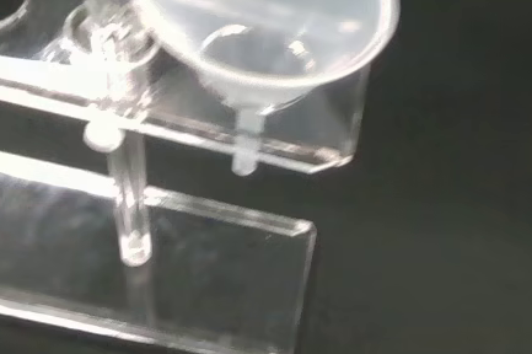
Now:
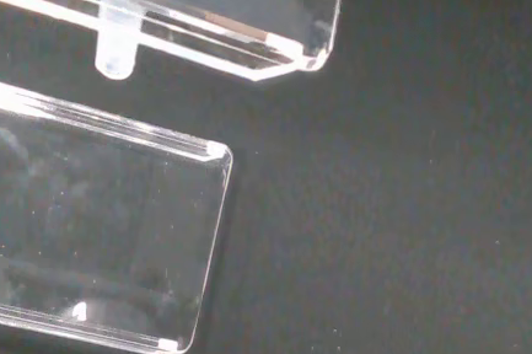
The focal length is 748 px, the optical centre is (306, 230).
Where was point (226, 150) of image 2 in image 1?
[311, 225]
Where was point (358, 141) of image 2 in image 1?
[405, 215]
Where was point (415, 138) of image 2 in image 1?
[450, 210]
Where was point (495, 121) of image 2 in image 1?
[513, 194]
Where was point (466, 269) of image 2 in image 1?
[492, 304]
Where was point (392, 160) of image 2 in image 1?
[432, 227]
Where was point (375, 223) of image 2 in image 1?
[420, 272]
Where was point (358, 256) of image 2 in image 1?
[408, 296]
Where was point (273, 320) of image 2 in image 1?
[347, 342]
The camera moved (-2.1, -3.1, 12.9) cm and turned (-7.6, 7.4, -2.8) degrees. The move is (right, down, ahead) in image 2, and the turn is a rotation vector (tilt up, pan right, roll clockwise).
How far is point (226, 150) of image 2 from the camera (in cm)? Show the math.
Same point in image 1: (311, 225)
Lens distortion: small
Corrected for the turn = (311, 225) rotated by (7.6, -7.4, 2.8) degrees = (216, 122)
Parallax in y = 122 - 150 = -28 px
Pixels from centre = 122 - 230 = -108 px
Depth = (focal length * move down - pixels from centre * move ahead) / parallax = (748 * (-3.1) - (-108) * 12.9) / (-28) = (-2318.8 - (-1393.2)) / (-28) = -925.6 / (-28) = 33.1 cm
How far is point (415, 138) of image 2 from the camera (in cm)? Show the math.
Same point in image 1: (450, 210)
Lens distortion: small
Corrected for the turn = (450, 210) rotated by (7.6, -7.4, 2.8) degrees = (356, 116)
Parallax in x = 356 - 415 = -59 px
Pixels from centre = 356 - 306 = 50 px
Depth = (focal length * move right - pixels from centre * move ahead) / parallax = (748 * (-2.1) - 50 * 12.9) / (-59) = (-1570.8 - 645) / (-59) = -2215.8 / (-59) = 37.6 cm
